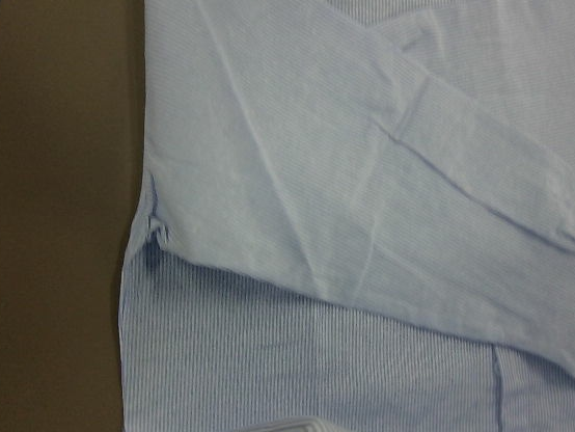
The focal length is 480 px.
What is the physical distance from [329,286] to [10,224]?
0.215 meters

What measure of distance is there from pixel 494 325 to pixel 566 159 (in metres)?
0.139

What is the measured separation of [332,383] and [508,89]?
0.252 m

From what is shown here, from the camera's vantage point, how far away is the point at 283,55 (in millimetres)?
339

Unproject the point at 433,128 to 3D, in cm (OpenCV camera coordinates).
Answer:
(10.7, -6.4, 35.5)

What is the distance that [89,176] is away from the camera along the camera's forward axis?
1.045ft

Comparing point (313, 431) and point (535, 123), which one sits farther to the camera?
point (535, 123)

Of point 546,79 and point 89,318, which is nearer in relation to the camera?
point 89,318

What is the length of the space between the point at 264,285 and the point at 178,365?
7.8cm

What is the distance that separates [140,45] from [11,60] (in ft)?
0.272

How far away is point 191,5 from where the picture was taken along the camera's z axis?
0.325 meters

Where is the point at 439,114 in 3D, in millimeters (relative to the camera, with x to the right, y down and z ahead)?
(112, -75, 356)

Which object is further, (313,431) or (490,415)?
(490,415)

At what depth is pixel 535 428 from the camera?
14.37 inches

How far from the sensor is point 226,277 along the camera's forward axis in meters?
0.330

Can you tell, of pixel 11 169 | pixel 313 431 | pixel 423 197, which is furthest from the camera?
pixel 423 197

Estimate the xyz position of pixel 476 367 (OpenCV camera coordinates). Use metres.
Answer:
(0.140, 0.111, 0.358)

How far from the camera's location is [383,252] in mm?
351

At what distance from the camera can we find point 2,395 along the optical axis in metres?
0.303

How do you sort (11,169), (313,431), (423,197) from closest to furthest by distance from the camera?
(313,431) → (11,169) → (423,197)

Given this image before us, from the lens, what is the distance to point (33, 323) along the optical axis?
30.8cm

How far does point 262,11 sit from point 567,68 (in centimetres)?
23.8

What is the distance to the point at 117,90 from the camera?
1.061ft
